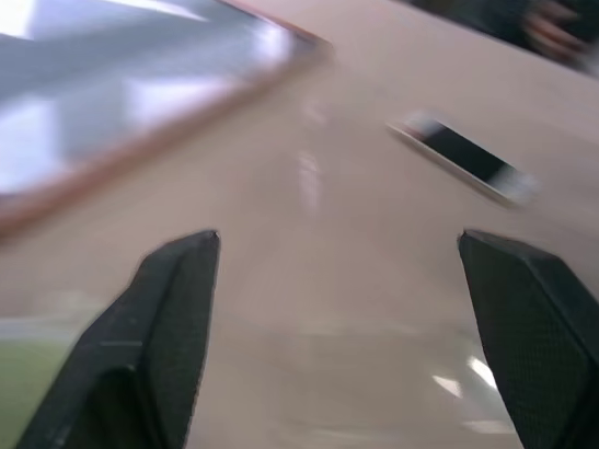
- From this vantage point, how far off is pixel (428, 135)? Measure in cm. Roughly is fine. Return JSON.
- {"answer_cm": 38}
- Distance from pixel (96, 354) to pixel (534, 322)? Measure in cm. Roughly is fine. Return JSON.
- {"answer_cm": 7}
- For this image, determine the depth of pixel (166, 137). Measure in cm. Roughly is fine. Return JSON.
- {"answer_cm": 29}
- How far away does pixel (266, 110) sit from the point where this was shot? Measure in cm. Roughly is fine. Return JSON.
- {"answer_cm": 37}
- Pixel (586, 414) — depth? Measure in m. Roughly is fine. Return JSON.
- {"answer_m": 0.06}
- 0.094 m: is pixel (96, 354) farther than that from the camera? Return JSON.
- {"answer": false}
